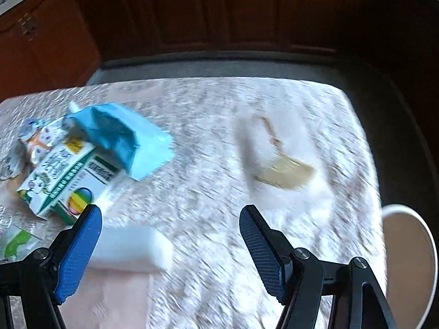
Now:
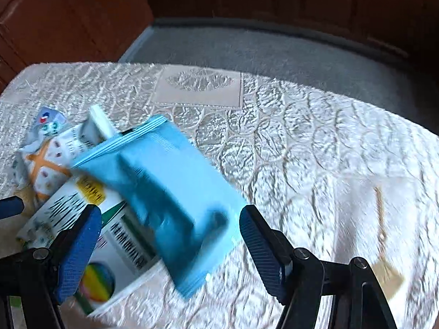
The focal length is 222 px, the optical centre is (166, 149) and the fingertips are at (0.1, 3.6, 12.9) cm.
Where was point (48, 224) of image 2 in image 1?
[44, 173]
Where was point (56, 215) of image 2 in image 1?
[50, 165]
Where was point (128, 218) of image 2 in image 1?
[99, 156]
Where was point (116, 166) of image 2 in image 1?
[92, 115]
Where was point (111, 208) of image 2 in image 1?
[87, 153]
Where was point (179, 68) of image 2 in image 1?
[123, 83]
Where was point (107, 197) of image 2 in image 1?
[85, 147]
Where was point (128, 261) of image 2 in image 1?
[101, 180]
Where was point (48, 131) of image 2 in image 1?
[39, 125]
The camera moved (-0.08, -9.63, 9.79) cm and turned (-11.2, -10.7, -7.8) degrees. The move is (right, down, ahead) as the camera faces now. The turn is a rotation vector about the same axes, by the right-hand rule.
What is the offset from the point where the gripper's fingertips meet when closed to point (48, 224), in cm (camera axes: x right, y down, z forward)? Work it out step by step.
Match in image 1: (44, 173)
Lens distortion: too large to triangulate
Depth ≈ 15.6 cm
Right of the camera ≈ -9.7 cm
Down from the camera ≈ 6.2 cm
From the fingertips = (right, down, depth) - fingertips = (-9.7, 6.2, 15.6) - (0.1, 3.6, 12.9) = (-9.8, 2.6, 2.7) cm
Between the fingers? no
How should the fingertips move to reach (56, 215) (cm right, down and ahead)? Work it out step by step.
Match in image 1: (50, 165)
Lens distortion: too large to triangulate
Depth ≈ 15.7 cm
Right of the camera ≈ -8.9 cm
Down from the camera ≈ 5.4 cm
From the fingertips = (right, down, depth) - fingertips = (-8.9, 5.4, 15.7) - (0.1, 3.6, 12.9) = (-9.0, 1.8, 2.8) cm
Between the fingers? no
